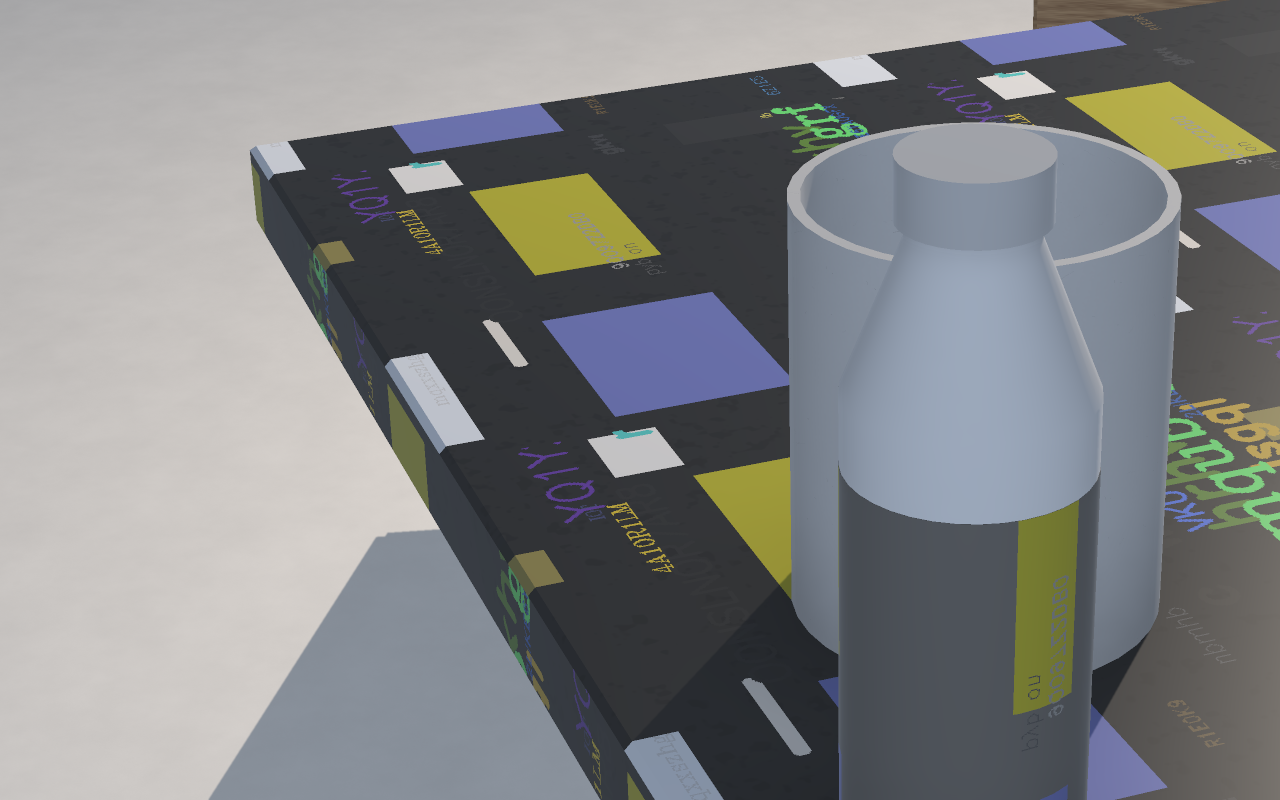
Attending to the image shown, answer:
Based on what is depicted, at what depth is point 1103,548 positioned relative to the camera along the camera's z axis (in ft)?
2.120

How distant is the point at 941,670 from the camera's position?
0.544 metres

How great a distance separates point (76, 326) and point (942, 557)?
2.024m

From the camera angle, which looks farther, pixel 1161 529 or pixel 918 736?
pixel 1161 529

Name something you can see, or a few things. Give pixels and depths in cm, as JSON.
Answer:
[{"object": "bottle", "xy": [968, 491], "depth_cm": 52.7}]

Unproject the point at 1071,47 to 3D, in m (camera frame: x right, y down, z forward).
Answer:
(0.157, -0.128, 1.042)

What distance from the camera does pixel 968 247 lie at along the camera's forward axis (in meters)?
0.516

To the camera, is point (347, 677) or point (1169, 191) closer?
point (1169, 191)

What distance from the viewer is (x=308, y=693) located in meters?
1.931

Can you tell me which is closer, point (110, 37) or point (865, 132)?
point (865, 132)

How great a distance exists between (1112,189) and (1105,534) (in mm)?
85

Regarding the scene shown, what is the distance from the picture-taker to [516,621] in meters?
0.719

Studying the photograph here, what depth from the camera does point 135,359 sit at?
2.417 meters

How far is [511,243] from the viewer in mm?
896

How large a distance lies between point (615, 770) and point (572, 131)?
37.6 cm

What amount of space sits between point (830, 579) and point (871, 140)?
0.105 meters

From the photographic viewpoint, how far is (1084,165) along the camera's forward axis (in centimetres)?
67.7

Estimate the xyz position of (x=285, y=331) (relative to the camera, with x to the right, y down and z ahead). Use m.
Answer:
(-0.304, -0.059, 2.458)
